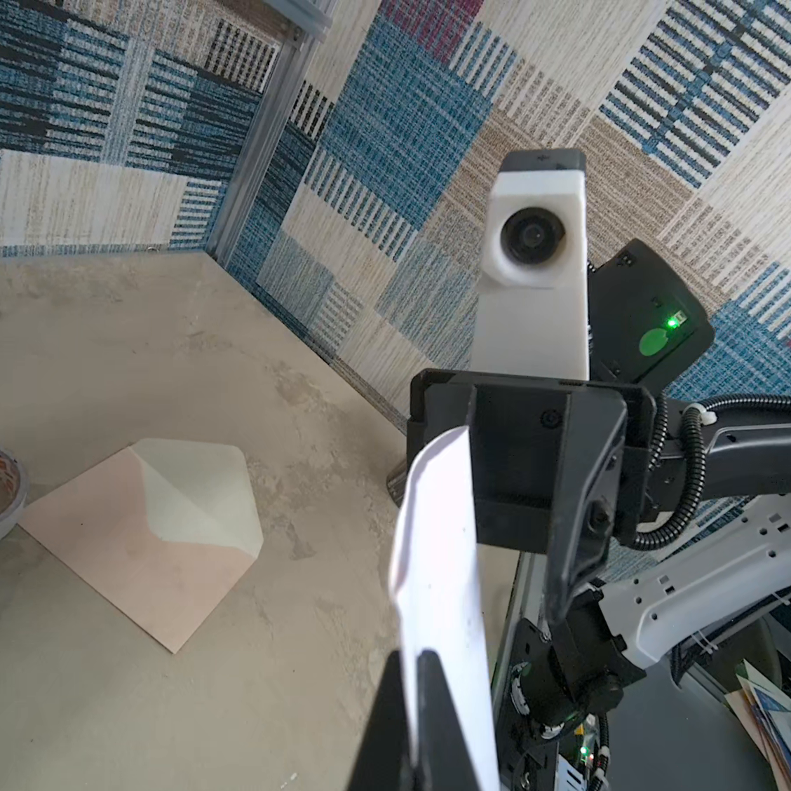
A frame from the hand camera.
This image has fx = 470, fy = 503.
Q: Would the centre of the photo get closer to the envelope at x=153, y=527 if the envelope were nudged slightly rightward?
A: yes
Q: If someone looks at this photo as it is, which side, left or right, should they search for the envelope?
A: left
